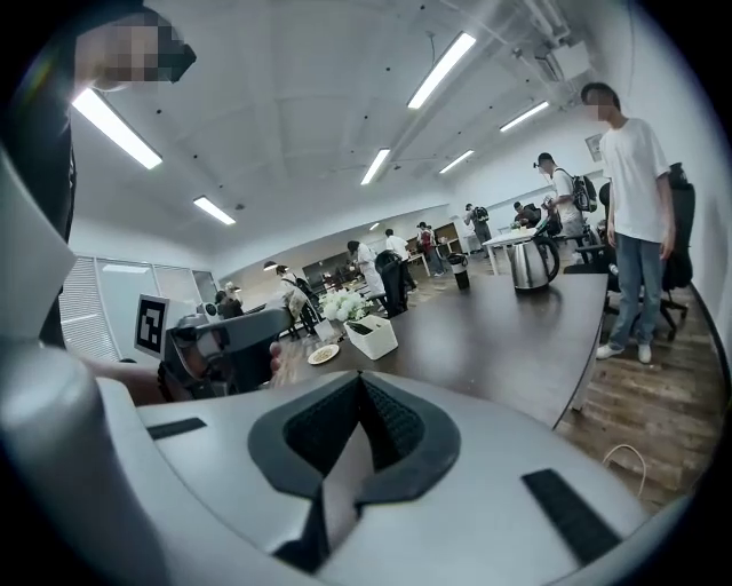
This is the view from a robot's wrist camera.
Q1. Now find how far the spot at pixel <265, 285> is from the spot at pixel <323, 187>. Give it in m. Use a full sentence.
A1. The Euclidean distance from the spot at pixel <323, 187> to the spot at pixel <265, 285> measures 3.25 m.

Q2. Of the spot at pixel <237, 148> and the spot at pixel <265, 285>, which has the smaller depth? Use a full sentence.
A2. Of the spot at pixel <265, 285> and the spot at pixel <237, 148>, the one nearer the lens is the spot at pixel <237, 148>.

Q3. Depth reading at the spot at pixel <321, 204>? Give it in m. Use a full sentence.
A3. The spot at pixel <321, 204> sits 4.44 m from the camera.

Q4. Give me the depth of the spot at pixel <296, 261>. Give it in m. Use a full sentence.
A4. The picture puts the spot at pixel <296, 261> at a depth of 4.91 m.

